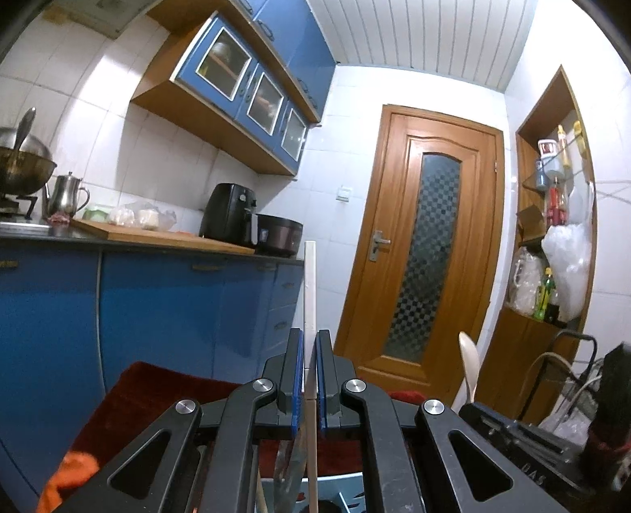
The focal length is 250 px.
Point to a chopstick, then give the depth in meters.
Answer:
(310, 284), 0.130 meters

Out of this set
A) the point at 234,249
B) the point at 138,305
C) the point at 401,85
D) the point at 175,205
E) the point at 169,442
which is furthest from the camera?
the point at 401,85

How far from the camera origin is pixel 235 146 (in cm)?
120.1

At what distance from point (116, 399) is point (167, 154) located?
1.095m

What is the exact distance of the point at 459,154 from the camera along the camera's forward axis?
1.311 m

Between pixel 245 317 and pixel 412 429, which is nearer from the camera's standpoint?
pixel 412 429

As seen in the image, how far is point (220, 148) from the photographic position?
1.253 metres

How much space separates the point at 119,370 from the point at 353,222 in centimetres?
137.2

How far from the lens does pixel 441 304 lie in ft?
4.307

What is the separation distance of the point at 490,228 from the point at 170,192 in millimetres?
1761

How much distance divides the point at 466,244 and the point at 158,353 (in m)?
1.549

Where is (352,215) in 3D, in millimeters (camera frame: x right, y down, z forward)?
(226, -247, 1500)

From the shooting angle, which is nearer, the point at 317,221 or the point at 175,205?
the point at 175,205

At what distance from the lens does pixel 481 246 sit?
124.6 centimetres

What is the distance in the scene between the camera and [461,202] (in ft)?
4.274

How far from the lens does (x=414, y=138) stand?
4.611 feet

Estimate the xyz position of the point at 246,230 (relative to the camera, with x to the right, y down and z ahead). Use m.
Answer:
(-0.321, -0.122, 1.130)

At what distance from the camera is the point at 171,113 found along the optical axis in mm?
820
